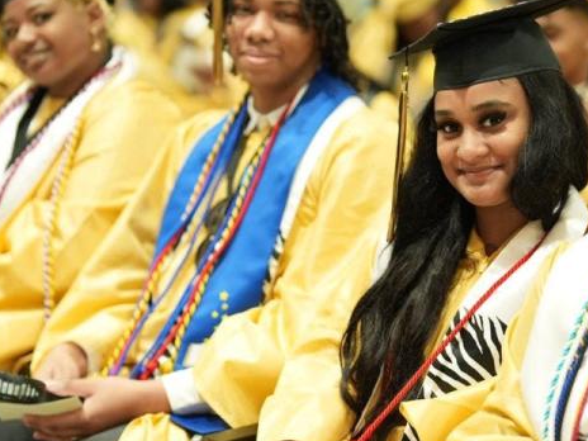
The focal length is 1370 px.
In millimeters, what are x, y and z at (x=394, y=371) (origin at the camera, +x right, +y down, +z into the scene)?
(206, 310, 2801)

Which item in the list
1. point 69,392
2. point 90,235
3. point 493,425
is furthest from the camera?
point 90,235

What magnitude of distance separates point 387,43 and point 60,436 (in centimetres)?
490

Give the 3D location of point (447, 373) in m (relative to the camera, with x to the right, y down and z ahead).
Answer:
(0.30, 0.30, 2.71)

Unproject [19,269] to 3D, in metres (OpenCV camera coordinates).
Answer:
(-0.78, 0.14, 3.93)

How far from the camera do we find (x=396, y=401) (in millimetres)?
2771

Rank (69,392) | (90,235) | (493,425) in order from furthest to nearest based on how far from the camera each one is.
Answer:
(90,235) > (69,392) > (493,425)

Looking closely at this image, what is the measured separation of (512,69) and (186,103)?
2498 millimetres

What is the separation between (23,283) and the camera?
3.93 m

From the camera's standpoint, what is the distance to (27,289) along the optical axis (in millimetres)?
3937

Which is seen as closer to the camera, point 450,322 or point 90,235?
point 450,322

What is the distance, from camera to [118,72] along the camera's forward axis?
423 cm

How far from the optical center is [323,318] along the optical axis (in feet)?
10.1

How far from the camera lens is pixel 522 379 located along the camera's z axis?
2403mm

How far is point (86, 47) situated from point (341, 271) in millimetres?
1399

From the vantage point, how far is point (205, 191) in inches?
144

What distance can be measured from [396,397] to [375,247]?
1.34 feet

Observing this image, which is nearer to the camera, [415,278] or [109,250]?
[415,278]

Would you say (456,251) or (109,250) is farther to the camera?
(109,250)

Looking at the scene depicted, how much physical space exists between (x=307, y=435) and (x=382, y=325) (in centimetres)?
27

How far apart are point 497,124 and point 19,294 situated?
173 centimetres

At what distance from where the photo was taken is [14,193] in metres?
4.12

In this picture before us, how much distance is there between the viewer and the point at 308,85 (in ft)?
11.9
